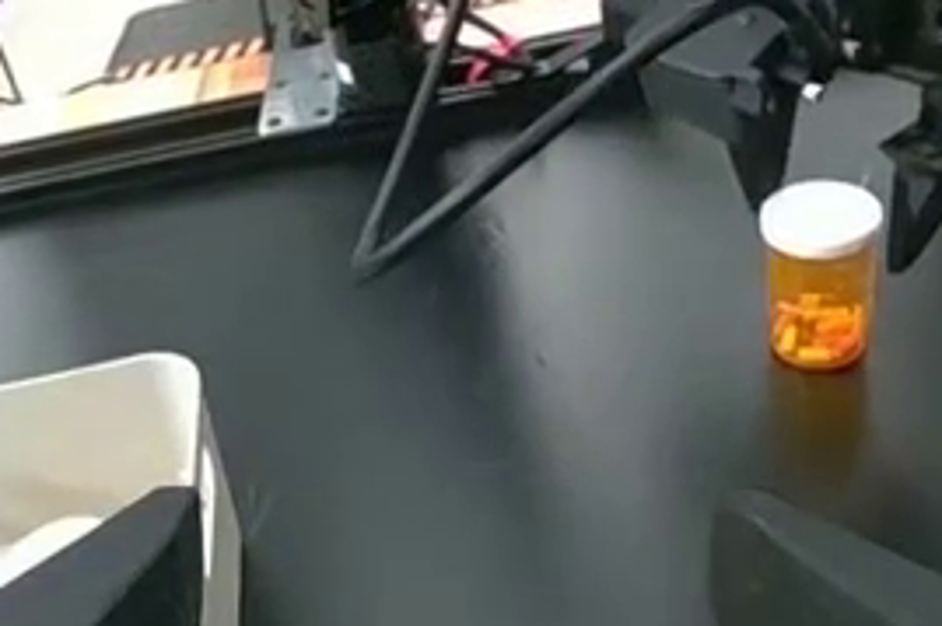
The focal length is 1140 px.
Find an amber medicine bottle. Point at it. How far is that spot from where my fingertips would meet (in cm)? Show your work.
Where the fingertips would meet: at (465, 537), depth: about 11.0 cm
Amber medicine bottle: at (821, 281), depth: about 44.7 cm
Forward = object depth - fingertip depth = 44.7 - 11.0 = 33.7 cm
Right of the fingertips: about 17.2 cm
Down from the fingertips: about -4.2 cm
Straight-line distance = sqrt(forward^2 + right^2 + down^2) = sqrt(33.7^2 + 17.2^2 + (-4.2)^2) = 38.1 cm
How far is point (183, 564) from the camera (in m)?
0.09
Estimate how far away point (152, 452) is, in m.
0.46
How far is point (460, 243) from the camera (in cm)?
61.1
